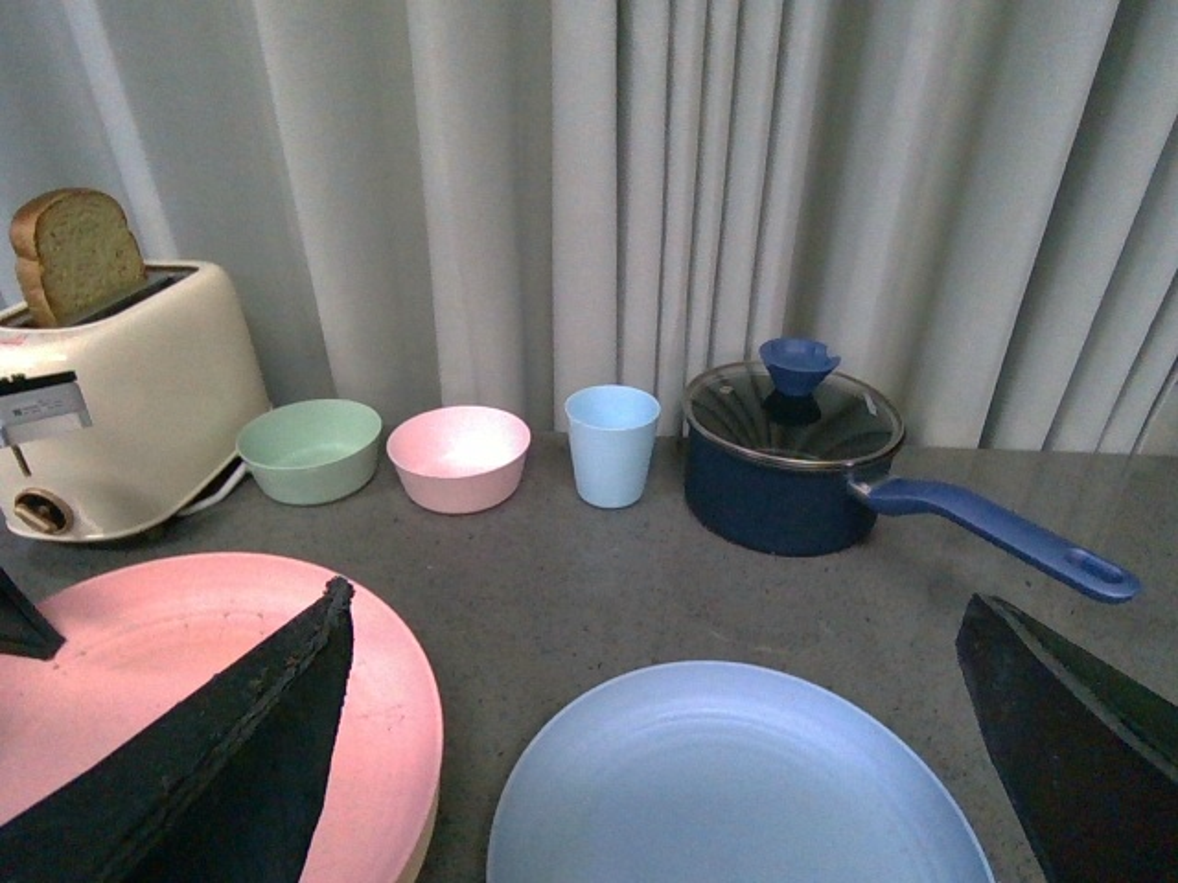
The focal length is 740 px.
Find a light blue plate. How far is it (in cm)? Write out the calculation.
Position in the image: (689, 771)
Edges: (512, 772), (932, 772)
Size in the image = 932 - 512 = 420 px
Actual size: about 20.6 cm
Depth = focal length * actual size / size in the image = 740 * 20.6 / 420 = 36.3 cm
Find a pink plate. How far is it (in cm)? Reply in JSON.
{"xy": [150, 630], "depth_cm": 42.0}
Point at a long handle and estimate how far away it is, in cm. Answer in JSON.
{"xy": [1044, 550], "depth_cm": 41.1}
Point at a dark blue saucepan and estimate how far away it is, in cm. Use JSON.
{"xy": [796, 442], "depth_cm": 52.1}
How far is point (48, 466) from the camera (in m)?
0.492
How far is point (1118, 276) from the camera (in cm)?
59.6
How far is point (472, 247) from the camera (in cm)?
60.6
